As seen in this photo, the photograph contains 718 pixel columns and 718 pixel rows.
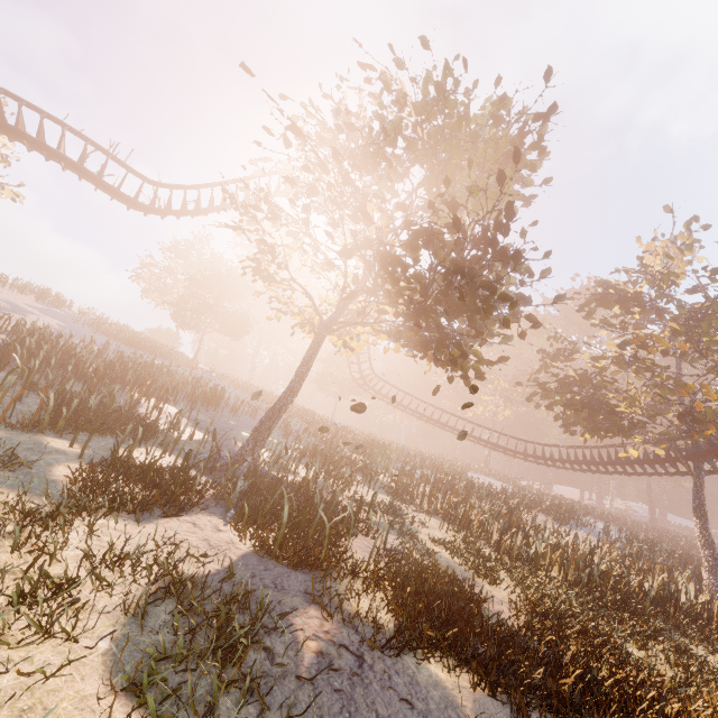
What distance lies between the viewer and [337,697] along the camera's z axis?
402 centimetres

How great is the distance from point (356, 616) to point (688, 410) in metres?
20.5

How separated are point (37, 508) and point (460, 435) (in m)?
11.4

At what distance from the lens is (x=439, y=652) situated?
220 inches

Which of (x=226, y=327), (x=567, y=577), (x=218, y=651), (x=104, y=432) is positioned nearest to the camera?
(x=218, y=651)

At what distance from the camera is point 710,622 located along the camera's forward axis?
12680 millimetres

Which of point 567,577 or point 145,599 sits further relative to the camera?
point 567,577

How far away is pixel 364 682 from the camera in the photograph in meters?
4.38

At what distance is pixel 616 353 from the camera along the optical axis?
75.8ft

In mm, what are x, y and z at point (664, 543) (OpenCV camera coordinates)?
(32413, 19567, 38062)

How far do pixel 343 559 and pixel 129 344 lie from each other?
31162 millimetres

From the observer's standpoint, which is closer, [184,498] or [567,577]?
[184,498]

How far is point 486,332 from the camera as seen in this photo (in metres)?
13.7

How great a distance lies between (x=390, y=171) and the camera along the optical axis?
36.8ft

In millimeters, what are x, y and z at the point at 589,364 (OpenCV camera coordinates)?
(17078, 374, 26594)

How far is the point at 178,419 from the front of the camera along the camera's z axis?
12.4 m

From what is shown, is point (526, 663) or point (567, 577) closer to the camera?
point (526, 663)

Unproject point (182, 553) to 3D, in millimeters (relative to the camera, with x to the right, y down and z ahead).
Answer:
(-2878, 3171, 5848)

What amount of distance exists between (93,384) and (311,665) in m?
12.1

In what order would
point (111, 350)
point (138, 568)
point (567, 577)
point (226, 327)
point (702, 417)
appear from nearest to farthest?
point (138, 568) → point (567, 577) → point (702, 417) → point (111, 350) → point (226, 327)

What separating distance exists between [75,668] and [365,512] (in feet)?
31.9

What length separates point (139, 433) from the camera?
29.2 feet

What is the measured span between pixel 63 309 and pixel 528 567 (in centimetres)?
4180
